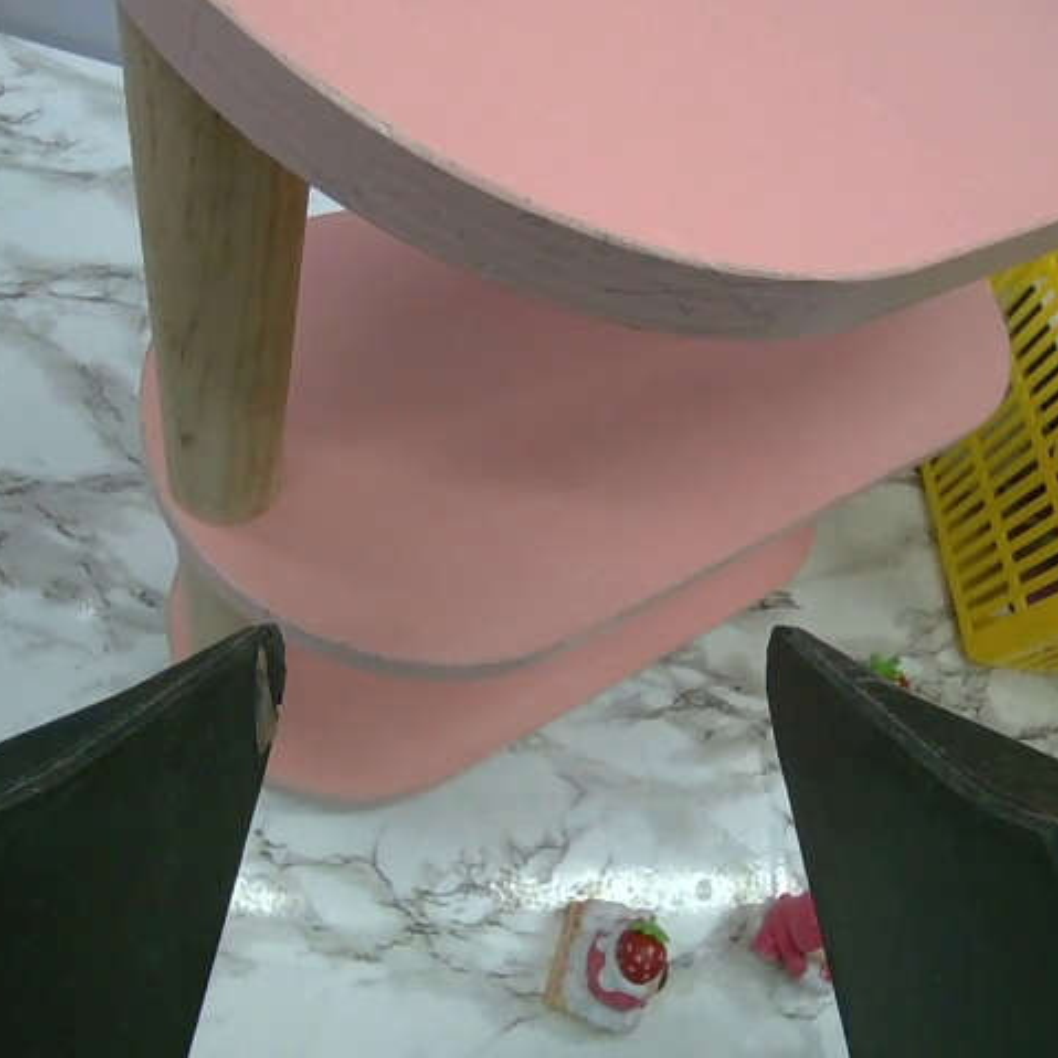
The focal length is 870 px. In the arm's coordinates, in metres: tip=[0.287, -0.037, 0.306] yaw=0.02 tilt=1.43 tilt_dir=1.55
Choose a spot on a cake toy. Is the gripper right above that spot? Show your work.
Cake toy: at (608, 964)
Going straight down, the gripper lands at: (337, 901)
Error right in the image ≈ 0.109 m
Error up in the image ≈ -0.026 m
Image right, in the arm's axes = (cos(yaw), sin(yaw)) = (cos(0.02), sin(0.02)) = (1.000, 0.020)
Image up, in the arm's axes = (-sin(yaw), cos(yaw)) = (-0.020, 1.000)
Move = error right * image right + error up * image up = 0.109 * (1.000, 0.020) + (-0.026) * (-0.020, 1.000) = (0.110, -0.024) m
Goal = tip + move = (0.287, -0.037) + (0.110, -0.024) = (0.397, -0.061) m
Length of the move = sqrt(0.110^2 + (-0.024)^2) = 0.113 m
Lined up (within 0.02 m)? 0.113 >= 0.02, so no
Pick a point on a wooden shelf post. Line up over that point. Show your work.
Wooden shelf post: at (217, 308)
Going straight down, the gripper lands at: (337, 901)
Error right in the image ≈ -0.064 m
Error up in the image ≈ 0.068 m
Image right, in the arm's axes = (cos(yaw), sin(yaw)) = (cos(0.02), sin(0.02)) = (1.000, 0.020)
Image up, in the arm's axes = (-sin(yaw), cos(yaw)) = (-0.020, 1.000)
Move = error right * image right + error up * image up = -0.064 * (1.000, 0.020) + 0.068 * (-0.020, 1.000) = (-0.065, 0.067) m
Goal = tip + move = (0.287, -0.037) + (-0.065, 0.067) = (0.222, 0.030) m
Length of the move = sqrt((-0.065)^2 + 0.067^2) = 0.093 m
Already lined up (within 0.02 m)? 0.093 >= 0.02, so no
